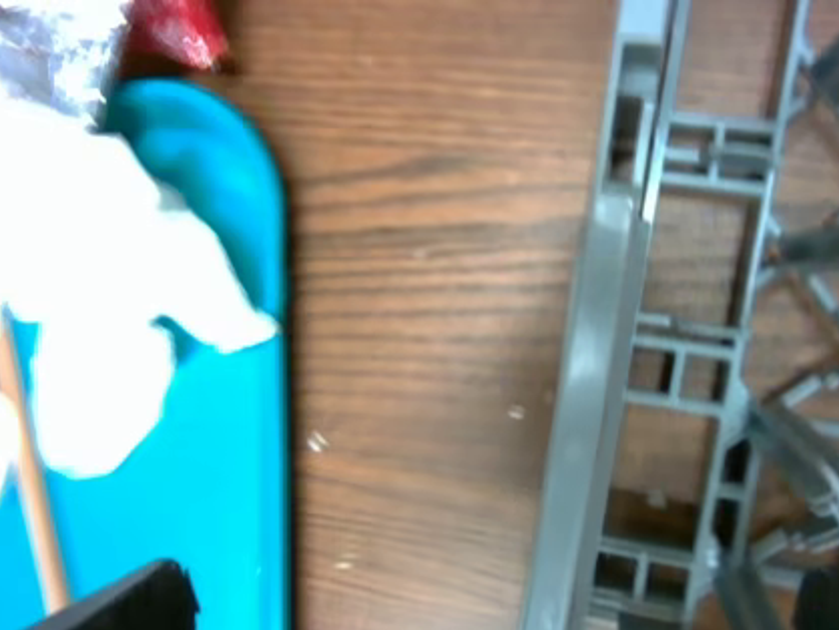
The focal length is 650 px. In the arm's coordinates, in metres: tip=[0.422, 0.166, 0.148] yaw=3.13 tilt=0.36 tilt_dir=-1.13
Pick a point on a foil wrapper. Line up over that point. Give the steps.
Foil wrapper: at (43, 47)
Spot straight below the gripper: (529, 496)
Error right in the image ≈ -0.160 m
Error up in the image ≈ 0.120 m
Image right, in the arm's axes = (cos(yaw), sin(yaw)) = (cos(3.13), sin(3.13)) = (-1.000, 0.012)
Image up, in the arm's axes = (-sin(yaw), cos(yaw)) = (-0.012, -1.000)
Move = error right * image right + error up * image up = -0.160 * (-1.000, 0.012) + 0.120 * (-0.012, -1.000) = (0.159, -0.122) m
Target = tip + move = (0.422, 0.166) + (0.159, -0.122) = (0.581, 0.044) m
Distance to move = sqrt(0.159^2 + (-0.122)^2) = 0.200 m
Lined up before the move (within 0.02 m)? 0.200 >= 0.02, so no
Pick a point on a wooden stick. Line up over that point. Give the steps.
Wooden stick: at (43, 534)
Spot straight below the gripper: (529, 496)
Error right in the image ≈ -0.223 m
Error up in the image ≈ -0.062 m
Image right, in the arm's axes = (cos(yaw), sin(yaw)) = (cos(3.13), sin(3.13)) = (-1.000, 0.012)
Image up, in the arm's axes = (-sin(yaw), cos(yaw)) = (-0.012, -1.000)
Move = error right * image right + error up * image up = -0.223 * (-1.000, 0.012) + (-0.062) * (-0.012, -1.000) = (0.224, 0.059) m
Target = tip + move = (0.422, 0.166) + (0.224, 0.059) = (0.646, 0.225) m
Distance to move = sqrt(0.224^2 + 0.059^2) = 0.232 m
Lined up before the move (within 0.02 m)? 0.232 >= 0.02, so no
